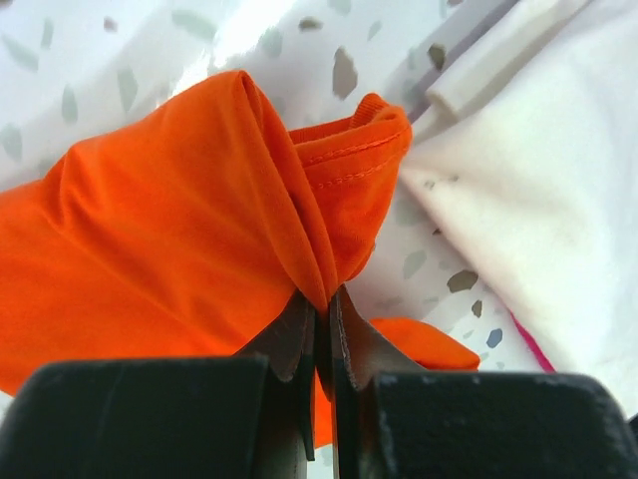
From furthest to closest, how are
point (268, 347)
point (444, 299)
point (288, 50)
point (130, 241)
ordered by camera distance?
point (444, 299), point (288, 50), point (130, 241), point (268, 347)

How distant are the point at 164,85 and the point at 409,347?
173 mm

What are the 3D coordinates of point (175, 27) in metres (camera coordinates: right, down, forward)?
(-0.066, -0.095, 0.169)

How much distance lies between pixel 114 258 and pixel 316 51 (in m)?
0.130

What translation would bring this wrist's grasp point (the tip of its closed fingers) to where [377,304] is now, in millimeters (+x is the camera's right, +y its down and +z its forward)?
(33, 19, 94)

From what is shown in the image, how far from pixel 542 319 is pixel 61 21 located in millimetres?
264

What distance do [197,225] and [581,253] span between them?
0.175 m

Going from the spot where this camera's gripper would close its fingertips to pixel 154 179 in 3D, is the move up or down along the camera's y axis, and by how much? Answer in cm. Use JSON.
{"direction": "up", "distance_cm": 4.2}

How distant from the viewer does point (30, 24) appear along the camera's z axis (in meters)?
0.159

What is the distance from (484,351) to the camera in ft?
0.909

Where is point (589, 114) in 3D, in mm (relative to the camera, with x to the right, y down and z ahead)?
(109, -54, 161)

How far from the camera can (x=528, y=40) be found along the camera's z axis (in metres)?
0.167

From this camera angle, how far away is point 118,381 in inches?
1.28

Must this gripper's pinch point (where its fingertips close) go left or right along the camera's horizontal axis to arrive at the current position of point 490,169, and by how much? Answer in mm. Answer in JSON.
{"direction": "right", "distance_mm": 72}

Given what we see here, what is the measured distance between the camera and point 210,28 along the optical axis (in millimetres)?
172

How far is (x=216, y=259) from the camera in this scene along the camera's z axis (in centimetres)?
15.0

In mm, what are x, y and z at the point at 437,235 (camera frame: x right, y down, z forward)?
(66, -6, 234)

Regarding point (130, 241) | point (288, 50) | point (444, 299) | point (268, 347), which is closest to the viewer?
point (268, 347)

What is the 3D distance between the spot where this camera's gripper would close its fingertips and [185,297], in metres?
0.059

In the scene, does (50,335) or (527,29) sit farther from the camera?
(50,335)

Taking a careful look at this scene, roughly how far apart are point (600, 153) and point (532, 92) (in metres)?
0.044

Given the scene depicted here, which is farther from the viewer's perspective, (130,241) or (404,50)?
(404,50)

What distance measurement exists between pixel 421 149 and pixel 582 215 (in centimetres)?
8.0

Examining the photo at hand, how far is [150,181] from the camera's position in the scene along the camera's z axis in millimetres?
141

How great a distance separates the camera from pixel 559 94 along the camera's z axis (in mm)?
155

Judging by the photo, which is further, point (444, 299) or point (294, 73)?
point (444, 299)

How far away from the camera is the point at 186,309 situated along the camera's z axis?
0.166m
